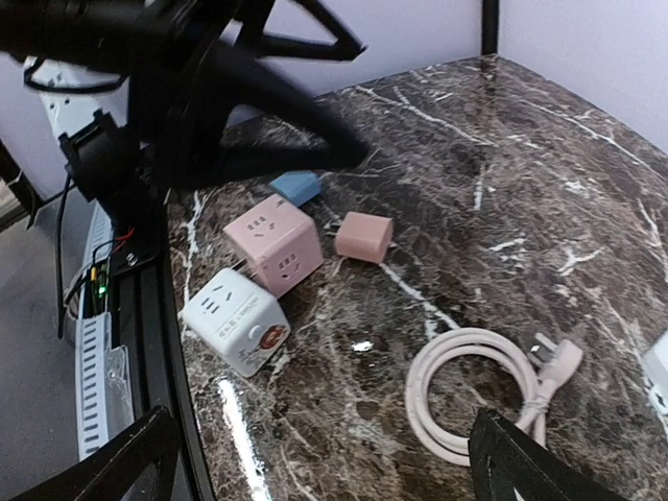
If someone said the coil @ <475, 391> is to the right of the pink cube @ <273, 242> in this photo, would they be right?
yes
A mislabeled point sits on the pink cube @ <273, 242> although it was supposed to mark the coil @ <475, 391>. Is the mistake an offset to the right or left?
left
